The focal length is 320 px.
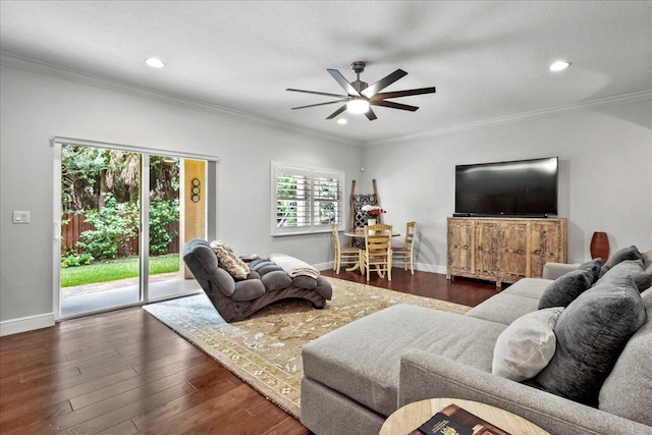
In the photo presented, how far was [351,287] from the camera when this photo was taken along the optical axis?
4.85 metres

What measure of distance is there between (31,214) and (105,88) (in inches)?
64.2

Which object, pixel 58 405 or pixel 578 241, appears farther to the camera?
pixel 578 241

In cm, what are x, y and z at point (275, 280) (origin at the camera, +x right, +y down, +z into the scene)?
(-56, 71, 359)

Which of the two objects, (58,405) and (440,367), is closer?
(440,367)

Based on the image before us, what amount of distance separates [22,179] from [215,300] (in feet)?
7.60

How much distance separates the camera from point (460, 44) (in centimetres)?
298

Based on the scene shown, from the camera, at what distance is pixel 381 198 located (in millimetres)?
7121

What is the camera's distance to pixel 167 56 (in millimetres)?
3223

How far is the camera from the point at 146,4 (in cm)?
240

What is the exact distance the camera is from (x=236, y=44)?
298 cm

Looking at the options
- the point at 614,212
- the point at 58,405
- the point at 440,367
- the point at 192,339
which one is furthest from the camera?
the point at 614,212

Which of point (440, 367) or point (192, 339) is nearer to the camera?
point (440, 367)

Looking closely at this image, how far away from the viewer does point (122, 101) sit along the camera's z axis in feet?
12.9

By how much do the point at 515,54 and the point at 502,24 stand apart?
652 millimetres

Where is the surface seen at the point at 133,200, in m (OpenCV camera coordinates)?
(-2.73, -0.25, 4.56)

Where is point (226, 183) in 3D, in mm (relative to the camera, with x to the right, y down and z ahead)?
(-1522, -515, 4906)

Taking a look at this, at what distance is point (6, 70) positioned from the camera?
125 inches

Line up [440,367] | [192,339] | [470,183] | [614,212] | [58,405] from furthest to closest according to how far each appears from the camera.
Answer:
[470,183] → [614,212] → [192,339] → [58,405] → [440,367]

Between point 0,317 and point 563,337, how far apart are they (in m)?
4.58

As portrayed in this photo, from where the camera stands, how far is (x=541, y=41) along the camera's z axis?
290 centimetres

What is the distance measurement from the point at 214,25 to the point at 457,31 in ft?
6.81

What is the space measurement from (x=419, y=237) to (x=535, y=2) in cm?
459
